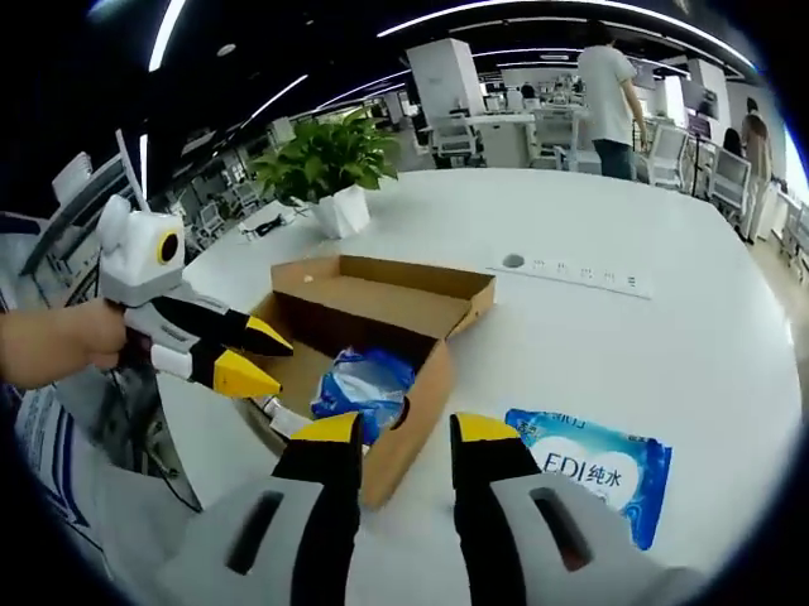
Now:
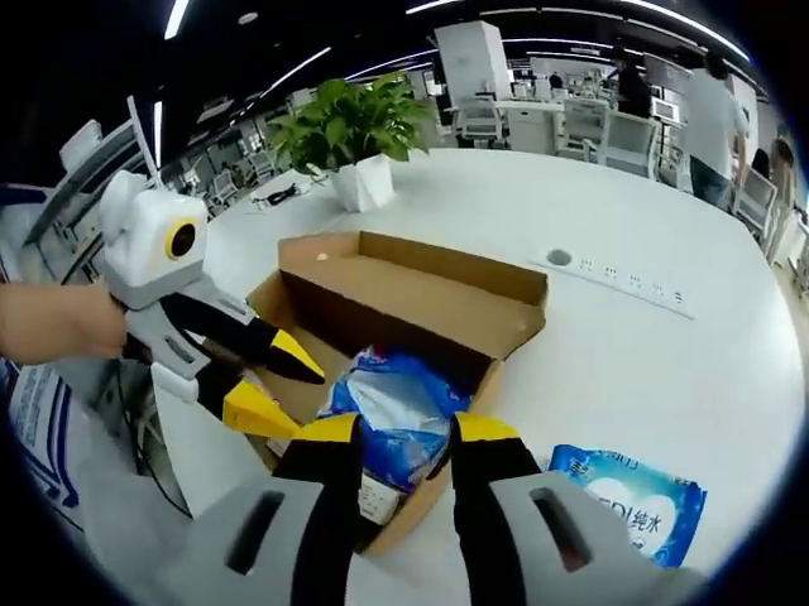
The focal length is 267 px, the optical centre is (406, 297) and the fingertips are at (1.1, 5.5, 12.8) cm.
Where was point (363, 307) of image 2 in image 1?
[340, 312]
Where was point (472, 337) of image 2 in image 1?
[422, 327]
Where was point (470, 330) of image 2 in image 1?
[423, 322]
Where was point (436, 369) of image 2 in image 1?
[399, 355]
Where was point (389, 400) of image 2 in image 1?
[365, 384]
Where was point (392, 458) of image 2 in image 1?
[367, 424]
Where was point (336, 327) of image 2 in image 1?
[323, 332]
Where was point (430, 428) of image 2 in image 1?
[395, 398]
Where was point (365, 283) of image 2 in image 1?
[344, 296]
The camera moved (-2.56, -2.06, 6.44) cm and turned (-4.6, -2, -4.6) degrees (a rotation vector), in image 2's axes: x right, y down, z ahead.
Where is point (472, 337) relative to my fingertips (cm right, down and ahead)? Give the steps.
In image 1: (422, 327)
Lens distortion: small
With the camera's turn undone = (422, 327) rotated by (4.6, 2, 4.6) degrees = (430, 307)
Shift in x = 430 - 472 = -42 px
Pixels from centre = 430 - 406 = 24 px
Depth = (focal length * move right - pixels from centre * move ahead) / shift = (267 * (-2.56) - 24 * 6.44) / (-42) = (-683.52 - 154.56) / (-42) = -838.08 / (-42) = 20.0 cm
Right of the camera: about 5.1 cm
Down from the camera: about 3.1 cm
Offset = (right, down, depth) - fingertips = (5.1, 3.1, 20.0) - (1.1, 5.5, 12.8) = (4.0, -2.4, 7.2) cm
If I closed now, would that point be between the fingertips? no
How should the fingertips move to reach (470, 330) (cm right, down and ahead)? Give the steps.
In image 1: (423, 322)
Lens distortion: small
With the camera's turn undone = (423, 322) rotated by (4.6, 2, 4.6) degrees = (431, 302)
Shift in x = 431 - 470 = -39 px
Pixels from centre = 431 - 406 = 25 px
Depth = (focal length * move right - pixels from centre * move ahead) / shift = (267 * (-2.56) - 25 * 6.44) / (-39) = (-683.52 - 161) / (-39) = -844.52 / (-39) = 21.7 cm
Right of the camera: about 5.4 cm
Down from the camera: about 2.7 cm
Offset = (right, down, depth) - fingertips = (5.4, 2.7, 21.7) - (1.1, 5.5, 12.8) = (4.3, -2.8, 8.9) cm
If I closed now, would that point be between the fingertips? no
